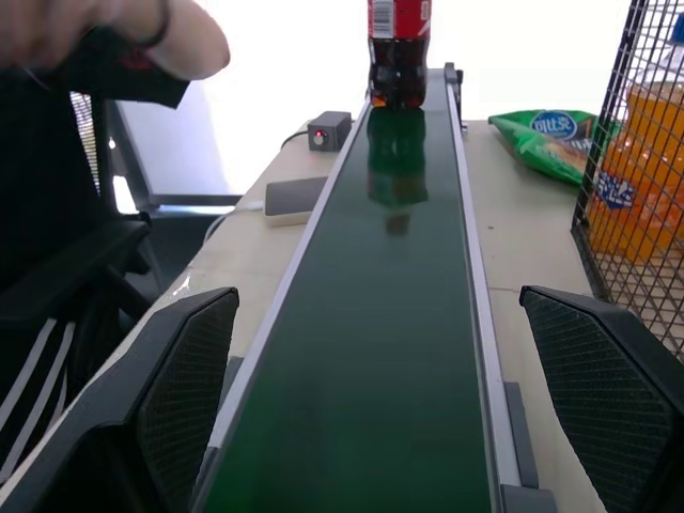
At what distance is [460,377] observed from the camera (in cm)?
15.0

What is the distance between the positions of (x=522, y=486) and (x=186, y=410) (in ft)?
0.31

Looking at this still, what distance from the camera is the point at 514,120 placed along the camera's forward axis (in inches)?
21.14

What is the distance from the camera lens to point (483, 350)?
159 mm

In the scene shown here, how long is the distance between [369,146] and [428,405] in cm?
24.5

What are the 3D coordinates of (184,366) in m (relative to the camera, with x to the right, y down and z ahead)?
(-0.026, 0.018, 0.070)

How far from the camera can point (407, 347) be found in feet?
0.54

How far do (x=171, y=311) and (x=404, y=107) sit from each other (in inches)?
15.49

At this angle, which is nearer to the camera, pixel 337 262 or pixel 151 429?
pixel 151 429

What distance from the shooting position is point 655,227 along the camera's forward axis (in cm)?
28.0

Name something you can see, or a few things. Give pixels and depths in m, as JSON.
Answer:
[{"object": "bottle", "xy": [399, 53], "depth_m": 0.395}]

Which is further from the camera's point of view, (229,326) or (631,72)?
(631,72)

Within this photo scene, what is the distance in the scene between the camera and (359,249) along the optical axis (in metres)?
0.22

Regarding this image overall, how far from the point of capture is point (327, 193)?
0.28 meters

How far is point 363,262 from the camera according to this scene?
0.690 ft

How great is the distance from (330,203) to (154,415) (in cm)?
21.2

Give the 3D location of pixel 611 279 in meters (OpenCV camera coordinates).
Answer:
(0.194, 0.015, 0.299)

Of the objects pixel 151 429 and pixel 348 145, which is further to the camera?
pixel 348 145
